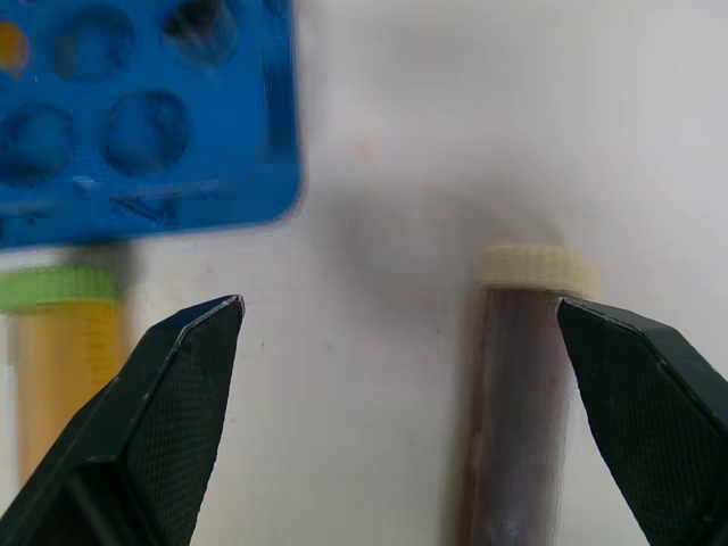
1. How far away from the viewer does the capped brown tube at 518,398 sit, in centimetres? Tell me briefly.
I'd estimate 13.6 cm.
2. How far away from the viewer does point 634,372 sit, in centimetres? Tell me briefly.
I'd estimate 7.3 cm.
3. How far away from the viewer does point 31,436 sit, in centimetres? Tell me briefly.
I'd estimate 13.8 cm.
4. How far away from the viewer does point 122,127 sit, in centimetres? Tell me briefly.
I'd estimate 13.3 cm.
